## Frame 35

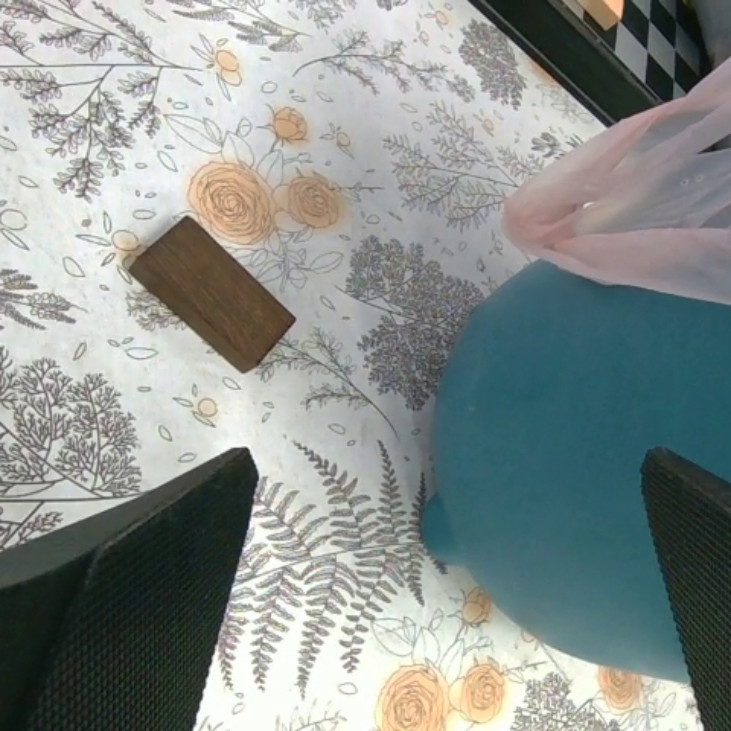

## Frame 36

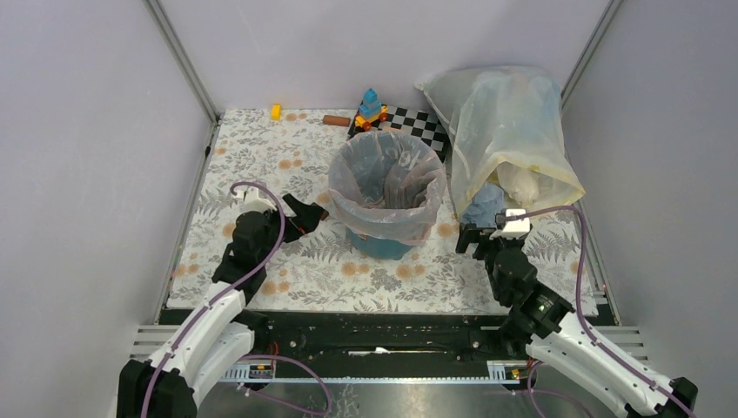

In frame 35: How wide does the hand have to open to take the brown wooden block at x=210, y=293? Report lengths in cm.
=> 3.2
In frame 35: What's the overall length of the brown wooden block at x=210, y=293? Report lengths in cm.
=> 5.9
